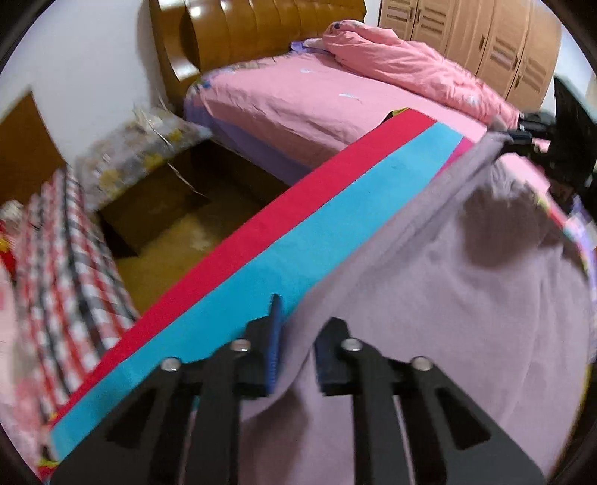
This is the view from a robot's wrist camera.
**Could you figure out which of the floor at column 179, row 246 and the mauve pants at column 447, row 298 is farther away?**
The floor.

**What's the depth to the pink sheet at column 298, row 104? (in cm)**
Around 56.3 cm.

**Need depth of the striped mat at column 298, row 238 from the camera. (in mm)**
Around 187 mm.

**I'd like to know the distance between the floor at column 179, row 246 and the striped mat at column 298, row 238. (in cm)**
Around 89.3 cm.

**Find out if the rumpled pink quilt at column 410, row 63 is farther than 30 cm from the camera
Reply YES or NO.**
YES.

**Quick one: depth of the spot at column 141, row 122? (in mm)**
Around 685 mm.

